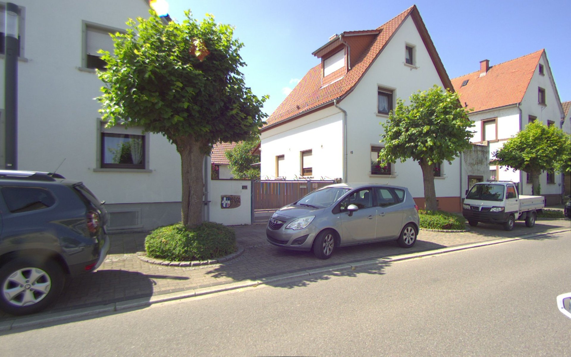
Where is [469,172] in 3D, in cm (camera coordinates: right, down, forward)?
(1147, -50, 1845)

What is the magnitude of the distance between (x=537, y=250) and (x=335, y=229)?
16.5ft

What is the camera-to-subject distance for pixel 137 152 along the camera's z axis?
9.49m

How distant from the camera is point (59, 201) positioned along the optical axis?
12.4ft

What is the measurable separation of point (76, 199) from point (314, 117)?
12.2 m

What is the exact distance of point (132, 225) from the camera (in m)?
8.94

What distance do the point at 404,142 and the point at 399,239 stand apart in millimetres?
4174

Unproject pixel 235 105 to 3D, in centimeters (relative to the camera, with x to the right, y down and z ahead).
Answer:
(-120, -169, 682)

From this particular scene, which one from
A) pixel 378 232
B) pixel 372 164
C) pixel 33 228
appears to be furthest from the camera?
pixel 372 164

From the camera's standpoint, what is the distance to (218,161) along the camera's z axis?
38.8 m

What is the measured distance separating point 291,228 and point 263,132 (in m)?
14.7

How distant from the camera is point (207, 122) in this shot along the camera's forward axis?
20.7 feet

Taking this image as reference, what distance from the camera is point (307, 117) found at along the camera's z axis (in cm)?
1527

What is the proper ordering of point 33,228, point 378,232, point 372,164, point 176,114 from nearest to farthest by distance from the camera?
point 33,228
point 176,114
point 378,232
point 372,164

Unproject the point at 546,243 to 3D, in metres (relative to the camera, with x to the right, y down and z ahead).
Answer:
(6.93, 1.62, 7.83)

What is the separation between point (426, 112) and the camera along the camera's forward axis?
10135mm

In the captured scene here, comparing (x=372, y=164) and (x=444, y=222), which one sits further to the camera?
(x=372, y=164)

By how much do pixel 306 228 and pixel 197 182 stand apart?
2.59 metres

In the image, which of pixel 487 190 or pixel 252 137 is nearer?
pixel 252 137

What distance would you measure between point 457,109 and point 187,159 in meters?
8.88

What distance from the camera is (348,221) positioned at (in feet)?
21.6

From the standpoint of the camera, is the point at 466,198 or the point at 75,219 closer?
the point at 75,219

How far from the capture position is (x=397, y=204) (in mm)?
7449
